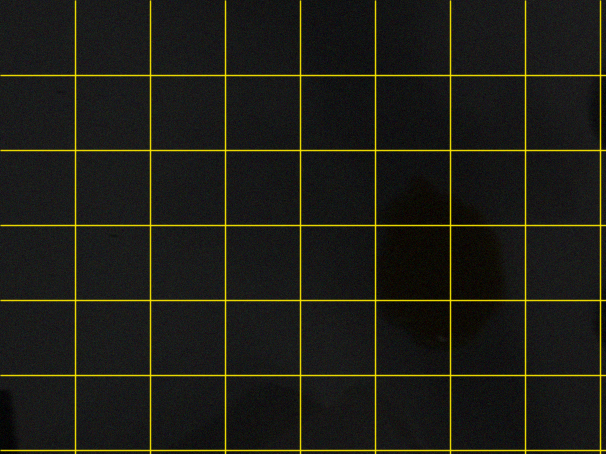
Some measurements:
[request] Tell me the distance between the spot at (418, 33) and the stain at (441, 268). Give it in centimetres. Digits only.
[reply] 10.1
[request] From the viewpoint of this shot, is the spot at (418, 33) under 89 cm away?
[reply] yes
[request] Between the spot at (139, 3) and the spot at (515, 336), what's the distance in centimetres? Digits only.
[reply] 20.4
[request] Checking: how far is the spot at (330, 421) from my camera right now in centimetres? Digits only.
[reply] 29.1
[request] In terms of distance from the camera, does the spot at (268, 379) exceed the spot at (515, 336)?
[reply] no
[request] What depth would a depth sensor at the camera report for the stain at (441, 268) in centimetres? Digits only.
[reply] 36.6
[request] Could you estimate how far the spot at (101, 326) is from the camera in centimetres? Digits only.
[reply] 30.1
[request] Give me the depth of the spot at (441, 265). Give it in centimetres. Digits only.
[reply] 36.6
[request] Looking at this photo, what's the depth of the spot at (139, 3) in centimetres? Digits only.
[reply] 32.8
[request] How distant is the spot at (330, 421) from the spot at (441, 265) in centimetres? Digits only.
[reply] 10.2
